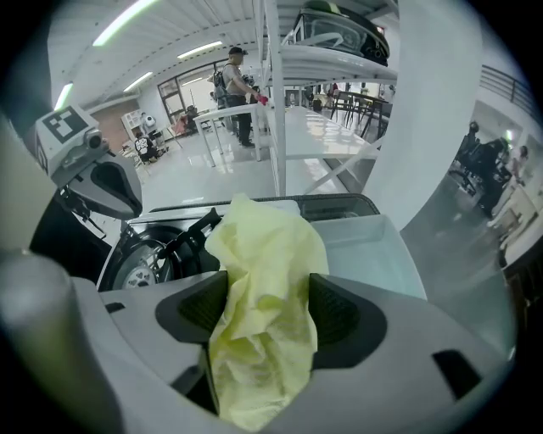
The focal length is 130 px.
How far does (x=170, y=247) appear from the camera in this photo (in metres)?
0.12

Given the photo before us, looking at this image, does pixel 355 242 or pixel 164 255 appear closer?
pixel 164 255

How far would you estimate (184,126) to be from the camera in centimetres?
357.6

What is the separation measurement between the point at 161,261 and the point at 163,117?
20.181ft

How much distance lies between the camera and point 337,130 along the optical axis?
768 mm

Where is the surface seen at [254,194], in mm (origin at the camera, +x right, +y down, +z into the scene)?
(-145, -192, 1374)

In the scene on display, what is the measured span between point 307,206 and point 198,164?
2432 millimetres

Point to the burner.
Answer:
(142,259)

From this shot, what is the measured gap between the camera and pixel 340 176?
3.490ft

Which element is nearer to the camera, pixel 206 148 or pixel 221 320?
pixel 221 320

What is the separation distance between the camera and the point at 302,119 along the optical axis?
1.05m

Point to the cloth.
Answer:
(264,246)

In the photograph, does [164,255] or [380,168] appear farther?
[380,168]

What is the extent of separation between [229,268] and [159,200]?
217.2cm

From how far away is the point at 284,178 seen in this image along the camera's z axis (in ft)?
1.91

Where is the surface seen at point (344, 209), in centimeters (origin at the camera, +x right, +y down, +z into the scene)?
(18.1, -0.6, 27.6)

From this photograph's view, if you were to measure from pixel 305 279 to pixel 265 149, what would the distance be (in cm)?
233.2

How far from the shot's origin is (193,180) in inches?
69.62

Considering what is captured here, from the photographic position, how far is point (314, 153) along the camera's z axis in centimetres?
54.8
